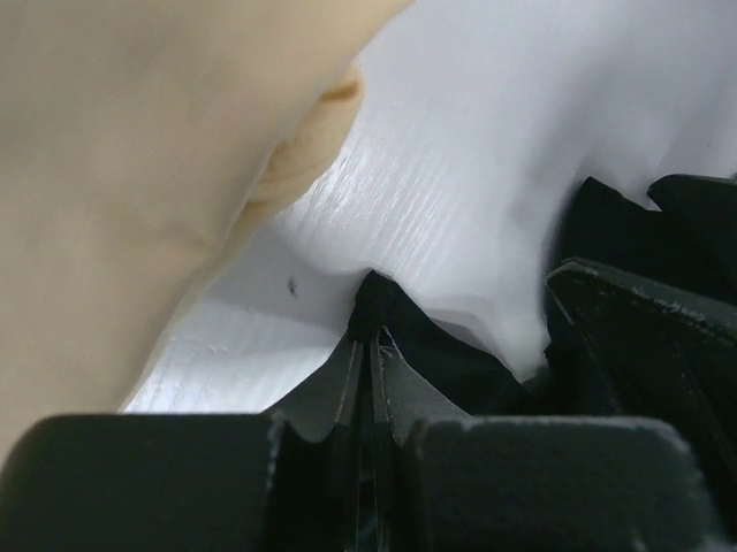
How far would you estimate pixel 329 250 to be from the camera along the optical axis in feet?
0.43

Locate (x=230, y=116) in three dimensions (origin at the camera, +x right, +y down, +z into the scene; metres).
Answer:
(-0.020, -0.024, 0.065)

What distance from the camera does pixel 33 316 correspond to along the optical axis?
0.240 ft

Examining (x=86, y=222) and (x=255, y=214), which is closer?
(x=86, y=222)

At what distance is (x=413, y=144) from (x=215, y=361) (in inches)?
3.34

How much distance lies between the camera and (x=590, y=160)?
0.521 ft

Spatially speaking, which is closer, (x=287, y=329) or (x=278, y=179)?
(x=278, y=179)

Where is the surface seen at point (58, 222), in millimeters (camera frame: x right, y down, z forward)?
(-46, -9, 66)

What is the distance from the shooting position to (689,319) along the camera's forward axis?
0.11m

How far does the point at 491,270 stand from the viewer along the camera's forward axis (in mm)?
165

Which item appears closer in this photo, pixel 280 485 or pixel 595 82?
pixel 280 485

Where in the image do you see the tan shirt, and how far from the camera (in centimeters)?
(115,173), 6.5 centimeters

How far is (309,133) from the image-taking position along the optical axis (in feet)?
0.31

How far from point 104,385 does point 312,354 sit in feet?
0.23

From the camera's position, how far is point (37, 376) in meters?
0.08

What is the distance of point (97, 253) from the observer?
0.07 meters

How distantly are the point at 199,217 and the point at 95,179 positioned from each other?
1.6cm
